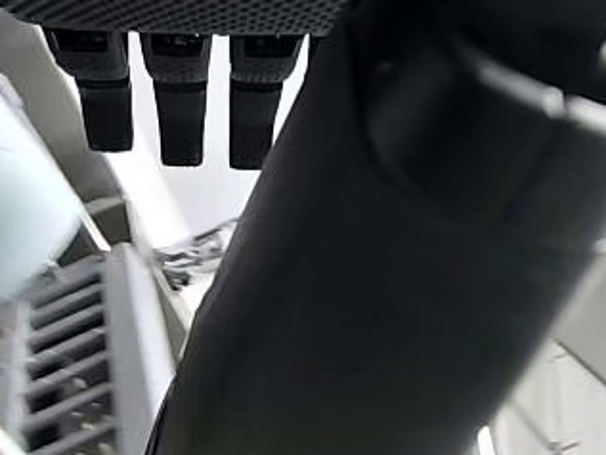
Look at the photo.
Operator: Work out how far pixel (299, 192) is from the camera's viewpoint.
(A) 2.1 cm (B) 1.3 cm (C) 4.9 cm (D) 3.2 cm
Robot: (C) 4.9 cm
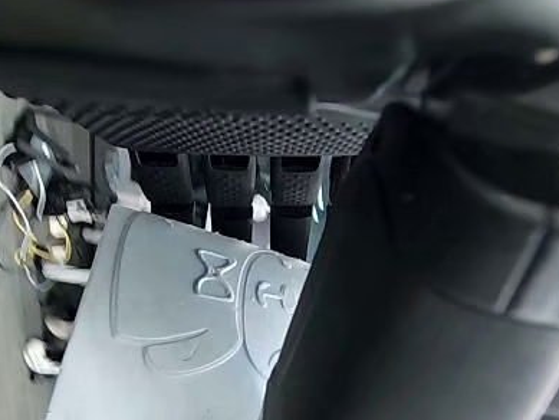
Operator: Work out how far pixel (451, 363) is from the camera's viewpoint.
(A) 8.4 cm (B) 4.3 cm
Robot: (B) 4.3 cm
